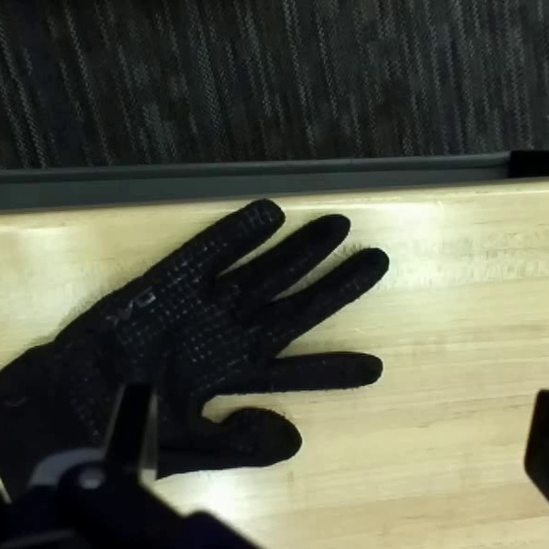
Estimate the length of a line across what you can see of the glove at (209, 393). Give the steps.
Actual span ≈ 12.1 cm
Opposite edges: (134, 280), (257, 465)
Span in the image = √((257 - 134)² + (465 - 280)²) = 222 px
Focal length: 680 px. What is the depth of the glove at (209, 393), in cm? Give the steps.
Distance = focal length · actual span / span in the image = 680 · 12.1 / 222 = 37.1 cm
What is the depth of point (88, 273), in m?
0.352
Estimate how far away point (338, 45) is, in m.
1.129
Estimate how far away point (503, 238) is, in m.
0.376
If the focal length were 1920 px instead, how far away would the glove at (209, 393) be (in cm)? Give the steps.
Distance = focal length · actual span / span in the image = 1920 · 12.1 / 222 = 104.6 cm
